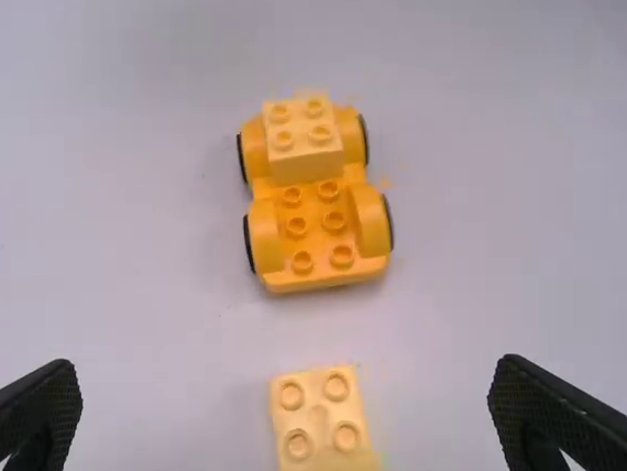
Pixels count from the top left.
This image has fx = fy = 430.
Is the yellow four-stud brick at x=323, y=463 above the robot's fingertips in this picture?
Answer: No
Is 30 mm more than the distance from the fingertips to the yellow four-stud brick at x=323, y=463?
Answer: No
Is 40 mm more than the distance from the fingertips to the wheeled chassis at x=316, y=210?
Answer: No
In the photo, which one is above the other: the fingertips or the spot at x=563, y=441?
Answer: The fingertips
